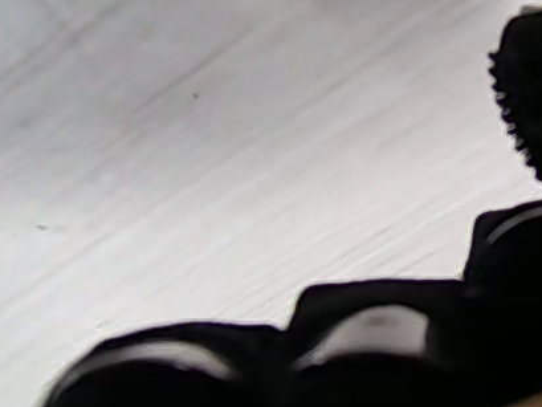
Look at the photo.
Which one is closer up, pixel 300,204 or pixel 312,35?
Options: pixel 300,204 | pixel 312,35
pixel 312,35
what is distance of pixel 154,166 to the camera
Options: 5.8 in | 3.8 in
5.8 in
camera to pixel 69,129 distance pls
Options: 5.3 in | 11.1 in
5.3 in
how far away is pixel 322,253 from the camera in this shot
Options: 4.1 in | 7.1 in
7.1 in
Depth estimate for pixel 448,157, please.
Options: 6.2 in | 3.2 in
6.2 in
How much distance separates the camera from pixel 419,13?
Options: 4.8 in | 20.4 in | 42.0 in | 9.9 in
4.8 in
